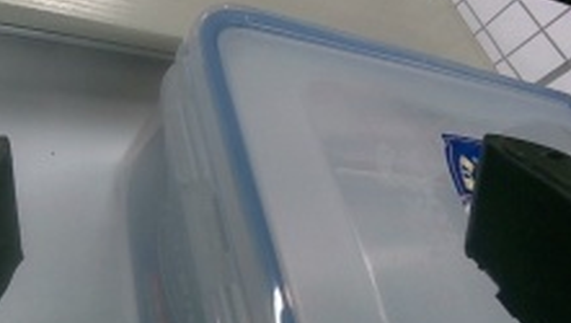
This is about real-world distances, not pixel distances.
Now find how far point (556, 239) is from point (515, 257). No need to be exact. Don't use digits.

One centimetre

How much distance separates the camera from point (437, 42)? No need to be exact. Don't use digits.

Thirty-four centimetres

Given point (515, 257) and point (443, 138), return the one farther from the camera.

Point (443, 138)

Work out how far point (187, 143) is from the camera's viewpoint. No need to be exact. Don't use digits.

Twelve centimetres

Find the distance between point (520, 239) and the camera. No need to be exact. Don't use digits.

Nine centimetres

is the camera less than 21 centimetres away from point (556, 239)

Yes

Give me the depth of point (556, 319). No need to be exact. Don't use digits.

Eight centimetres

